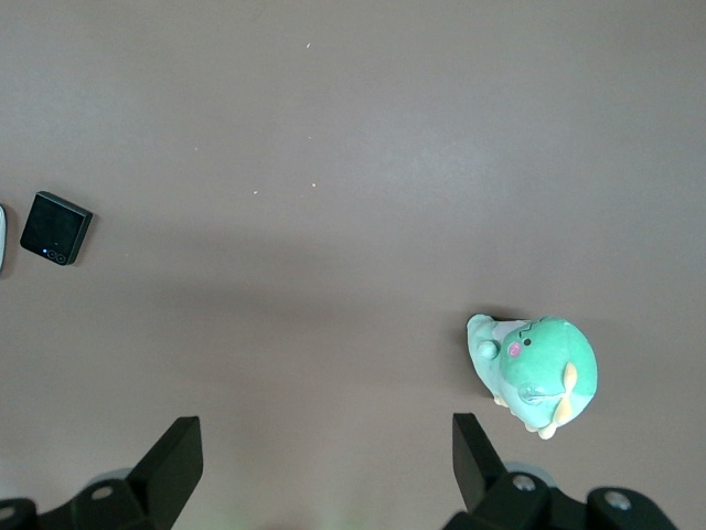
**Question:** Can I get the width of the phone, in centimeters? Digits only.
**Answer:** 7.7

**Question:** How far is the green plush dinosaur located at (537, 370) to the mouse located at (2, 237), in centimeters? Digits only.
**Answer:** 71.7

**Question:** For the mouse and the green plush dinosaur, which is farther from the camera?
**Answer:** mouse

